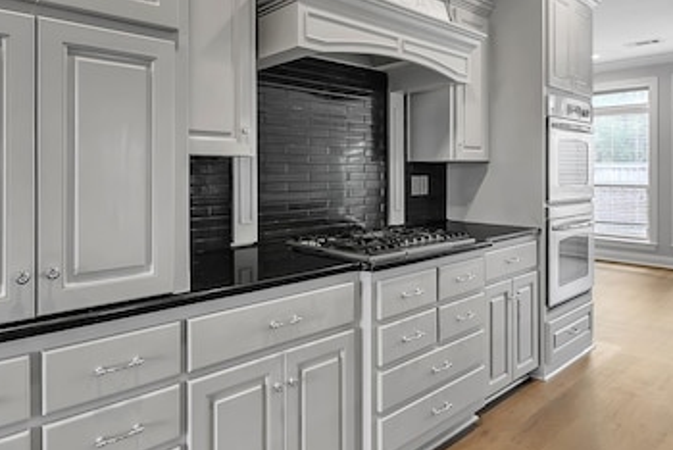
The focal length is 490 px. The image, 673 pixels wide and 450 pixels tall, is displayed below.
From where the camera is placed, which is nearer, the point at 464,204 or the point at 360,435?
the point at 360,435

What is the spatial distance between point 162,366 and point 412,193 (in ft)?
7.29

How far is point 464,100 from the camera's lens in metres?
3.06

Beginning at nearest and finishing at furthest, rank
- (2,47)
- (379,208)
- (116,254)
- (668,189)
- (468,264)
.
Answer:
(2,47), (116,254), (468,264), (379,208), (668,189)

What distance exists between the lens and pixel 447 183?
142 inches

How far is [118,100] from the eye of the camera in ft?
4.14

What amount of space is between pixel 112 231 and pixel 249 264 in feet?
2.18

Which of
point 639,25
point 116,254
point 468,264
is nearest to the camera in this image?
point 116,254

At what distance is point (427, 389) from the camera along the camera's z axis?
2.33m

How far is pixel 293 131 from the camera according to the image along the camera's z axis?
251 centimetres

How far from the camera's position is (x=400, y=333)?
214 centimetres

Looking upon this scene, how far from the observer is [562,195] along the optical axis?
330 cm

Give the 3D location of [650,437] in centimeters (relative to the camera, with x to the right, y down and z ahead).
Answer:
(151, 101, 276)

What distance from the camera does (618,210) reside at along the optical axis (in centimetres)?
729

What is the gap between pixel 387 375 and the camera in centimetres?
210

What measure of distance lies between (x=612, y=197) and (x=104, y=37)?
7.53m

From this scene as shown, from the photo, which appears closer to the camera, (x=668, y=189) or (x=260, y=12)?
(x=260, y=12)

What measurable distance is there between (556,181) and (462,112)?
2.44 ft

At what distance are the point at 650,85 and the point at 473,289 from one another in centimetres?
582

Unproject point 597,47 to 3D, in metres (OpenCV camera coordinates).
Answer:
(3.13, -2.21, 6.14)

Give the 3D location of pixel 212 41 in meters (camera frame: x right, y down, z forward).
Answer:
(-0.47, -0.69, 1.71)

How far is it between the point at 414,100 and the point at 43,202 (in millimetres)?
2456

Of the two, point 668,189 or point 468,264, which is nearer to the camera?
point 468,264
